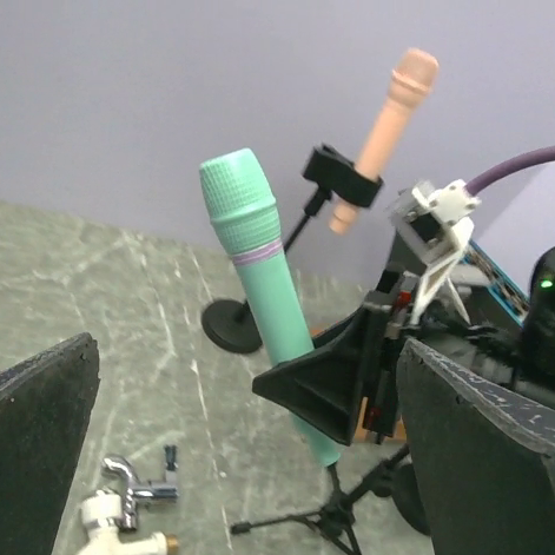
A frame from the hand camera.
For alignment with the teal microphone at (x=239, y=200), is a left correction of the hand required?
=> yes
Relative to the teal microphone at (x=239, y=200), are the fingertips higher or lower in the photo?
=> The fingertips are lower in the photo.
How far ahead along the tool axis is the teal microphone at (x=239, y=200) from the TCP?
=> 158 millimeters from the fingertips.
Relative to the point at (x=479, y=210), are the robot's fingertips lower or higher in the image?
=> The robot's fingertips are lower in the image.
